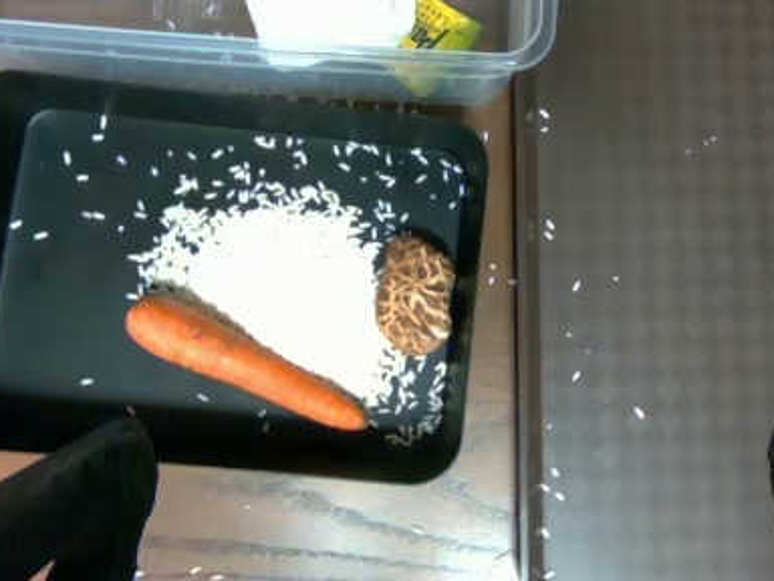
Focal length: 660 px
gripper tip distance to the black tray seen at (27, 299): 35.3 cm
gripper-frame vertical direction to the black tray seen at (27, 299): down
